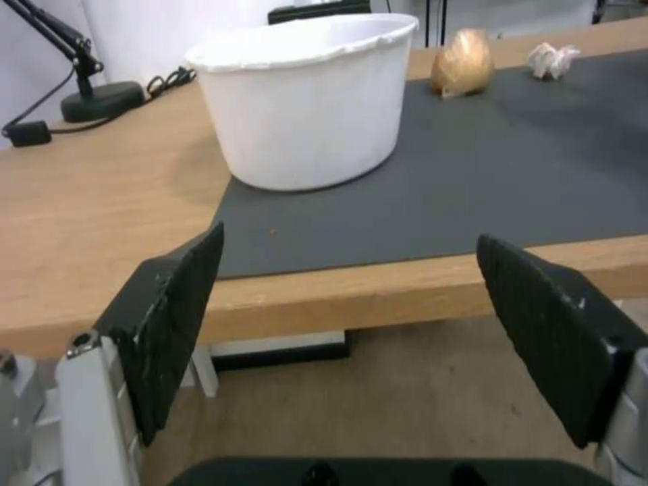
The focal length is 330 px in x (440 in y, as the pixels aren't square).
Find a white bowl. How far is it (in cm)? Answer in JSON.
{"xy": [302, 93], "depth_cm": 24.3}
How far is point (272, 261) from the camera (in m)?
0.229
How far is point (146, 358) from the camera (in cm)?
7.9
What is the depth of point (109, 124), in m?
0.547
